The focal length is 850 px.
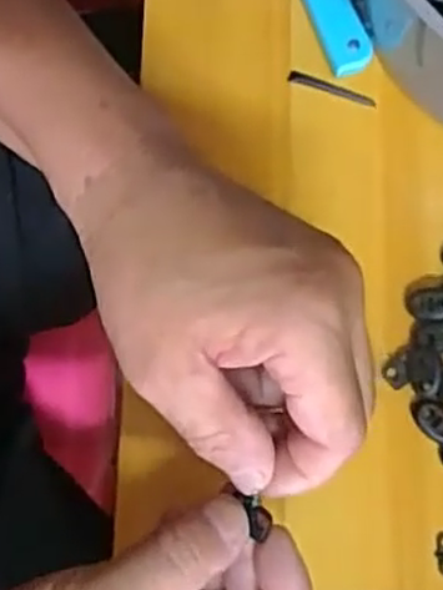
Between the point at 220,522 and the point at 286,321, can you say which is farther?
the point at 220,522

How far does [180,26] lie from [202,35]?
0.039ft

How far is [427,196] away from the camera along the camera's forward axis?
420 mm

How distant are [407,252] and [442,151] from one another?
2.11 inches

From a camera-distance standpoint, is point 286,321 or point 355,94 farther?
point 355,94

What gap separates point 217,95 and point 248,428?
19.0 centimetres

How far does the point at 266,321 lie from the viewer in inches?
10.53

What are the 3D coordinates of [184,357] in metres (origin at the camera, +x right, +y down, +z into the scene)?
(-0.012, 0.020, 0.275)

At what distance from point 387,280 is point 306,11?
5.52 inches

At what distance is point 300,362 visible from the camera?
0.27 metres

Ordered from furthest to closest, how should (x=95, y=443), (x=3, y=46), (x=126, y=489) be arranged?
(x=95, y=443) → (x=126, y=489) → (x=3, y=46)

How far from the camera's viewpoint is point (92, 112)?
293 millimetres

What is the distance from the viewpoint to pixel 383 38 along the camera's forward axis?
1.382ft

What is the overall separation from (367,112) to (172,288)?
0.20m

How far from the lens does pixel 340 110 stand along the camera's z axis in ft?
1.40

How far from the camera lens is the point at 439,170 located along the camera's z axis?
0.42 metres

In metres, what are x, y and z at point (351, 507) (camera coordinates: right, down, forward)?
(0.057, 0.094, 0.393)

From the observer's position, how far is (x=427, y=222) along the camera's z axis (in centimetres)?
41.7

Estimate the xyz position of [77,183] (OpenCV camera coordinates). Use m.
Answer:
(-0.049, -0.038, 0.287)

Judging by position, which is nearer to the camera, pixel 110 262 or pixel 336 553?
pixel 110 262

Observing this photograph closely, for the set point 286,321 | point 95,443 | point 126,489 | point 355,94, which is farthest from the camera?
point 95,443

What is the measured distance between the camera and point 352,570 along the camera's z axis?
1.269ft

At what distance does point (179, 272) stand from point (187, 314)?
0.01 meters
